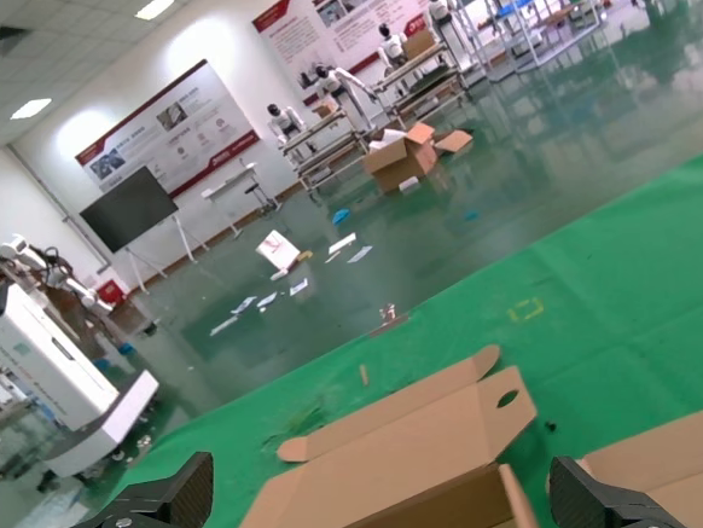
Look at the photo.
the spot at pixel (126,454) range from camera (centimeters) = 283.6
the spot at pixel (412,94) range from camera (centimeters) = 652.2
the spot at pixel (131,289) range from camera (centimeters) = 783.8
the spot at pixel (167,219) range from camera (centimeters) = 753.0
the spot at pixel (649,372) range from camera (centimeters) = 41.1
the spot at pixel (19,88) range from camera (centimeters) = 633.6
